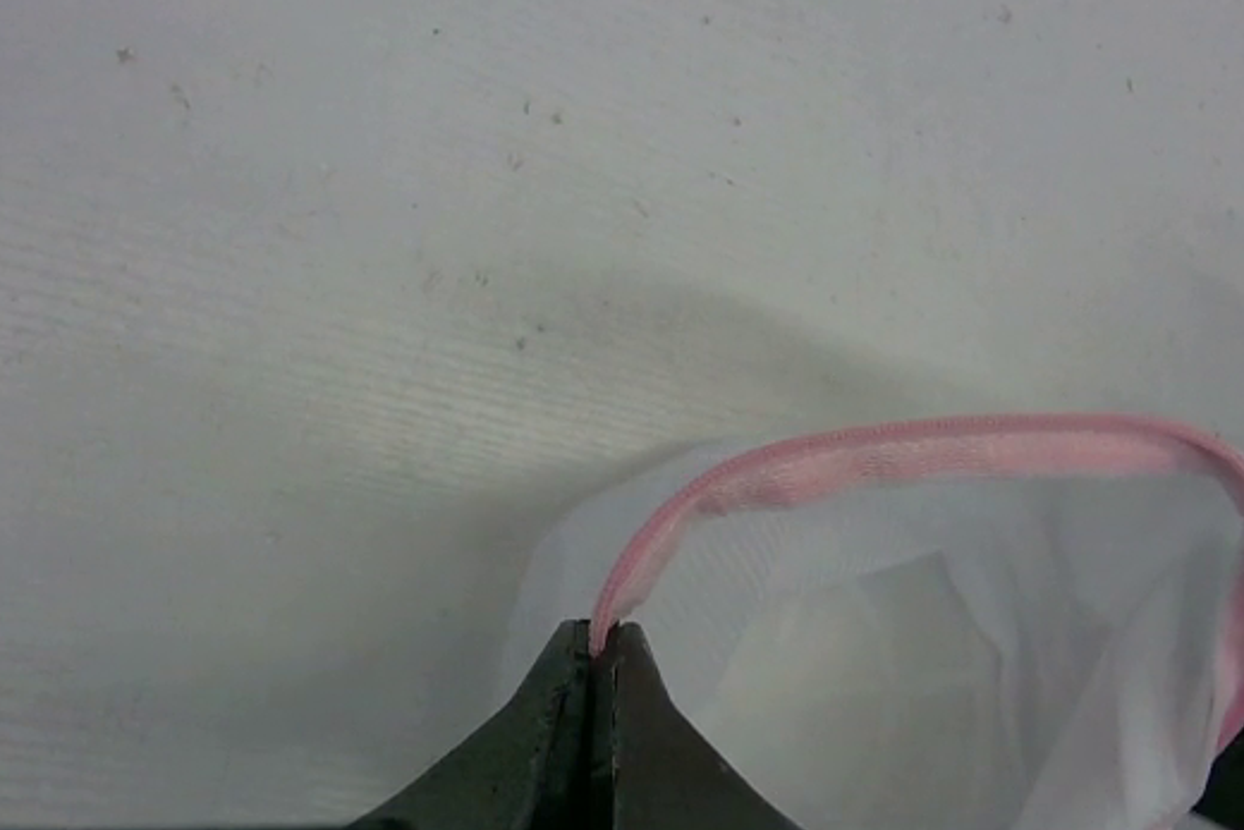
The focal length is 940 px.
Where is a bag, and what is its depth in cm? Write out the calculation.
Location: (955, 627)
Edges: (614, 489), (1243, 720)
Size in the image = √((1243 − 614)² + (720 − 489)²) = 670 px
Real size ≈ 18.0 cm
Depth = focal length × real size / size in the image = 940 × 18.0 / 670 = 25.3 cm
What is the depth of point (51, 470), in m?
0.184
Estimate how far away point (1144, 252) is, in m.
0.326
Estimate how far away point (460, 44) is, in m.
0.222
